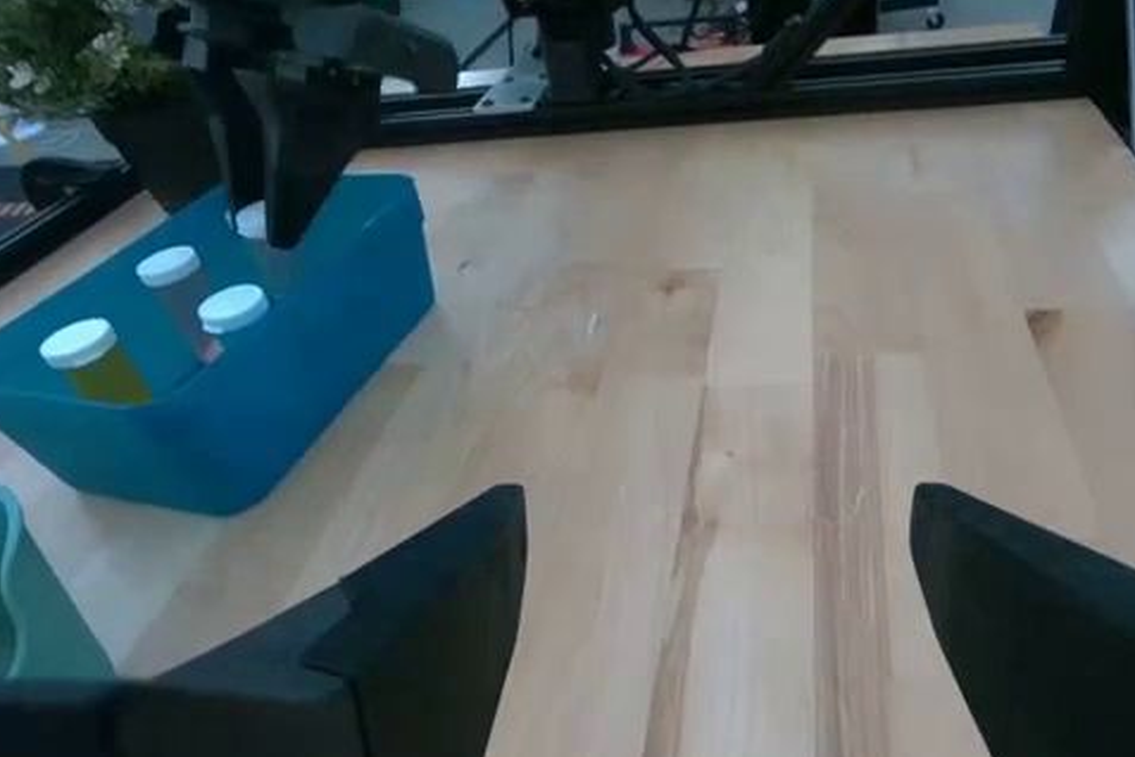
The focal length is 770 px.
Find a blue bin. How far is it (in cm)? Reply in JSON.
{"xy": [196, 453], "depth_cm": 28.5}
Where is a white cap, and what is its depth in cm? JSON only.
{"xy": [79, 343], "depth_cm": 31.0}
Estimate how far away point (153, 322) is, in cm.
37.9
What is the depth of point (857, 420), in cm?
30.7
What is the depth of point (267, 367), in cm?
30.3
